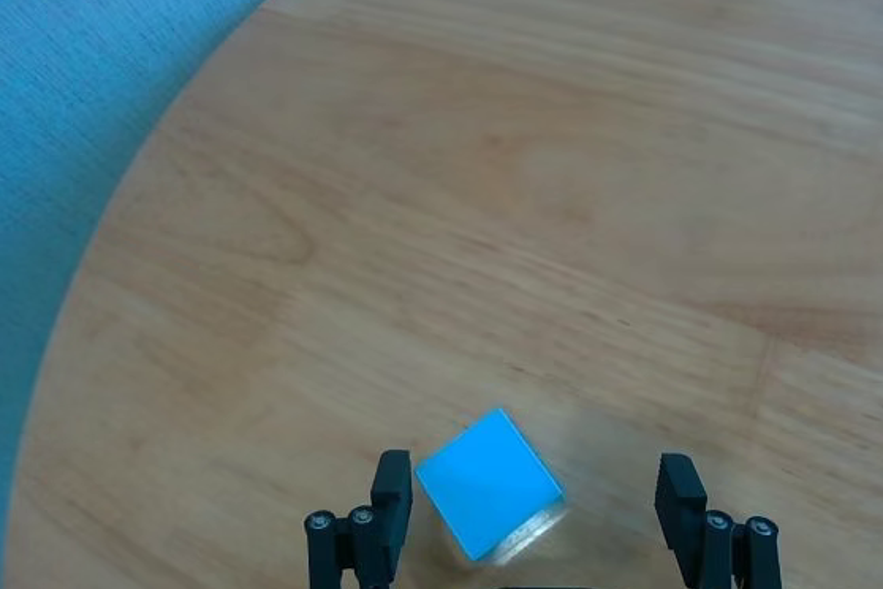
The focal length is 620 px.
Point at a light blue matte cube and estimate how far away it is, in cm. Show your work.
Location: (488, 482)
Opposite edges: (443, 516), (532, 450)
Apparent size = √((532 − 443)² + (516 − 450)²) = 111 px
True size ≈ 3.0 cm
Depth = focal length × true size / apparent size = 620 × 3.0 / 111 = 16.8 cm
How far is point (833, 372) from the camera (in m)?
0.195
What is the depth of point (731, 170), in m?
0.229
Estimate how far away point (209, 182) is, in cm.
26.9
